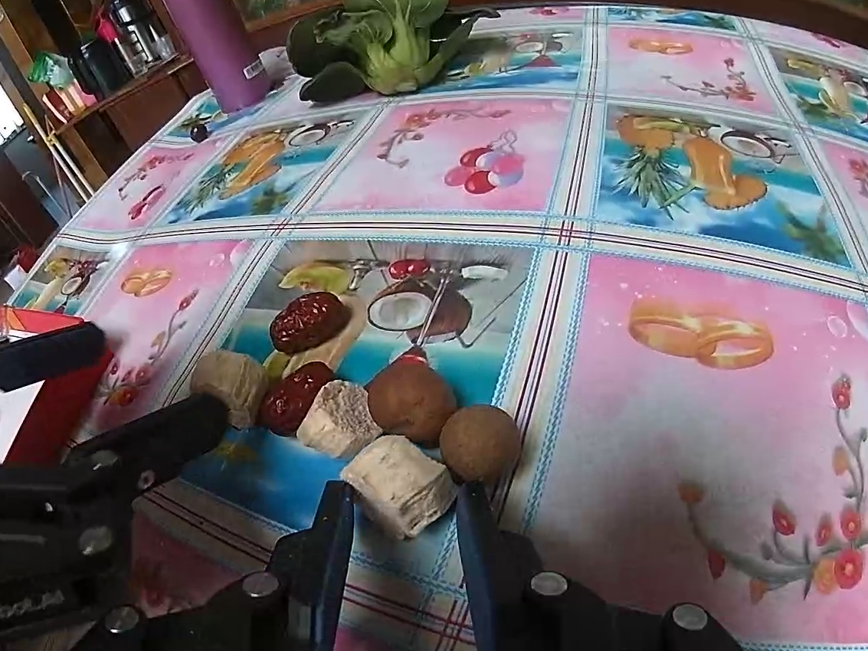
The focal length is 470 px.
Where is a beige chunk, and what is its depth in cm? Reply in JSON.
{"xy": [403, 489], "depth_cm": 11.6}
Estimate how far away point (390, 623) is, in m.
0.116
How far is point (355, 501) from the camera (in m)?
0.127
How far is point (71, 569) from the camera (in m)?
0.072
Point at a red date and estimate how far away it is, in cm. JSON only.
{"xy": [288, 402], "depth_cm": 15.0}
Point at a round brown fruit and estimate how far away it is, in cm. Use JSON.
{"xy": [479, 440], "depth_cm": 12.1}
